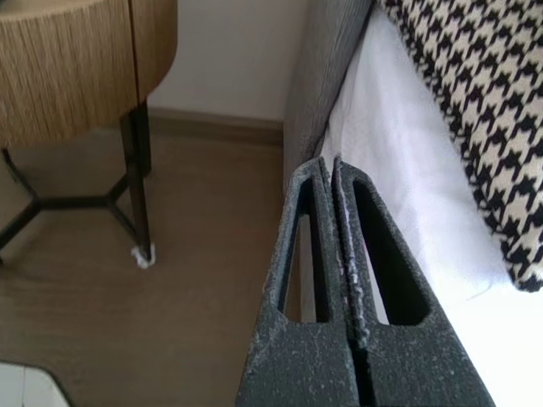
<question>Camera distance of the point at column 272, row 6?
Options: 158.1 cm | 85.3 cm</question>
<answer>85.3 cm</answer>
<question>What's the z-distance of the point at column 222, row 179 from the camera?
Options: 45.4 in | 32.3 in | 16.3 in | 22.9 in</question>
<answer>45.4 in</answer>
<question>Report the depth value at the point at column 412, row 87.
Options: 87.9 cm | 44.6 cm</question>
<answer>44.6 cm</answer>
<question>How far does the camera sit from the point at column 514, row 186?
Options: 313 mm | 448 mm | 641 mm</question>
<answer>313 mm</answer>
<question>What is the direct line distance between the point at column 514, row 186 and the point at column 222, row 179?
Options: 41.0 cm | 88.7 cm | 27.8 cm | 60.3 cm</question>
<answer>88.7 cm</answer>
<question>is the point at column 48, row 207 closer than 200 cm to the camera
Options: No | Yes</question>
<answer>Yes</answer>
